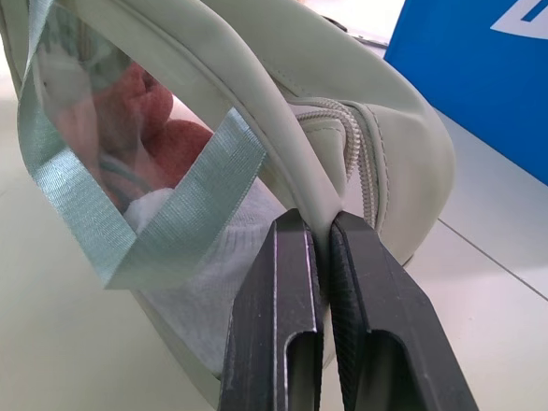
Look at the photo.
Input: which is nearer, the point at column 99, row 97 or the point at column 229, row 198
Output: The point at column 229, row 198, it seems.
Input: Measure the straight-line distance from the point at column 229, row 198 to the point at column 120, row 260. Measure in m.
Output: ~0.053m
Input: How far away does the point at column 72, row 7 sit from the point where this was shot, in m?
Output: The camera is 0.122m from the point at column 72, row 7.
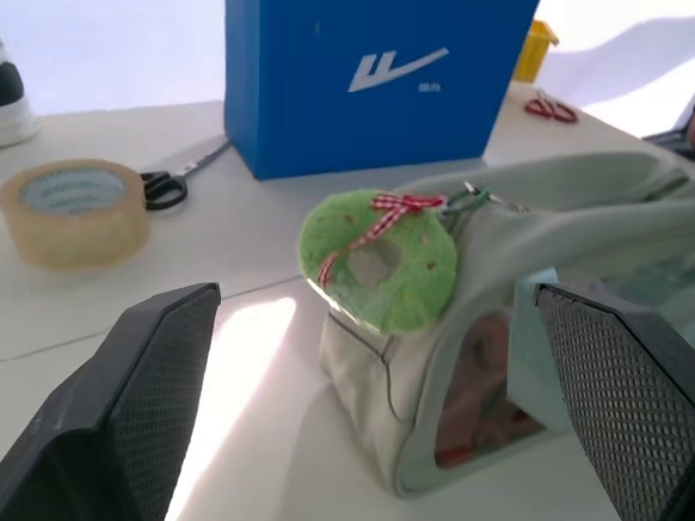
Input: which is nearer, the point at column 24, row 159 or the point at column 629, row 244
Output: The point at column 629, row 244, it seems.
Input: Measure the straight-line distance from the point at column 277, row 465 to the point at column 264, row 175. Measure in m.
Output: ~0.323m
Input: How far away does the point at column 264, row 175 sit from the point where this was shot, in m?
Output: The camera is 0.506m from the point at column 264, row 175.
